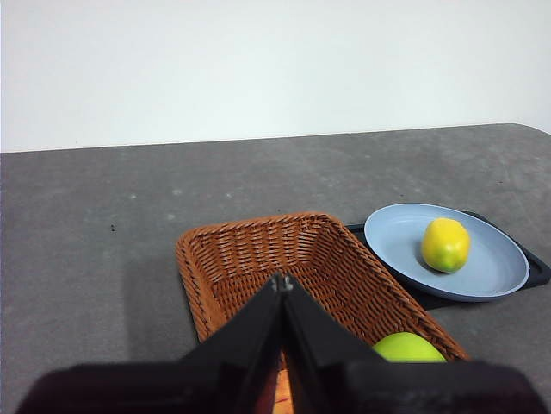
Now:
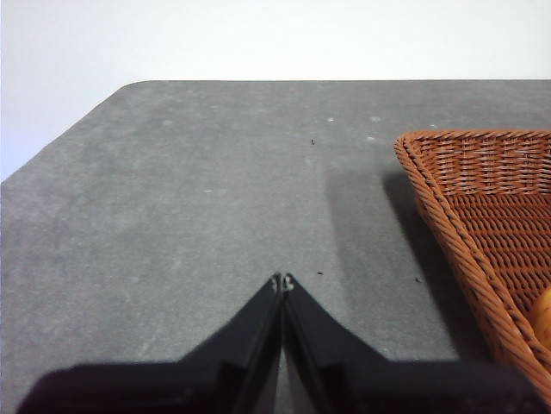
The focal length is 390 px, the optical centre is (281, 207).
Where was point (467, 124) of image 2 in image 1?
[256, 191]
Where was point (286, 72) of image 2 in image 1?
[86, 140]
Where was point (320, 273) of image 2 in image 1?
hidden
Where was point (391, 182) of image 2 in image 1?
hidden
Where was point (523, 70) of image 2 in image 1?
[304, 128]
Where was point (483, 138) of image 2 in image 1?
[251, 227]
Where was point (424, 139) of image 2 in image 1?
[204, 235]
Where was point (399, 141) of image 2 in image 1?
[179, 242]
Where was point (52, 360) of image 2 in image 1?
out of view
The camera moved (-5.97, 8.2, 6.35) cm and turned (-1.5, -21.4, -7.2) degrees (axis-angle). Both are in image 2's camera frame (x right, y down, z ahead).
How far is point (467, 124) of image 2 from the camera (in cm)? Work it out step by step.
Match in image 1: (256, 191)
Lens distortion: small
Without the rotation = (256, 191) rotated by (1.5, 21.4, 7.2) degrees = (408, 186)
Disparity in y = 186 − 124 = 62 px
Pixels from centre = 186 − 207 = -21 px
Depth = (focal length × move down − pixels from centre × move ahead) / disparity = (390 × 8.2 − (-21) × 6.35) / 62 = (3198 − (-133.35)) / 62 = 3331.35 / 62 = 53.7 cm
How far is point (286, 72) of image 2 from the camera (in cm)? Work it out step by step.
Match in image 1: (86, 140)
Lens distortion: small
Without the rotation = (86, 140) rotated by (1.5, 21.4, 7.2) degrees = (254, 123)
Disparity in y = 123 − 72 = 51 px
Pixels from centre = 123 − 207 = -84 px
Depth = (focal length × move down − pixels from centre × move ahead) / disparity = (390 × 8.2 − (-84) × 6.35) / 51 = (3198 − (-533.4)) / 51 = 3731.4 / 51 = 73.2 cm
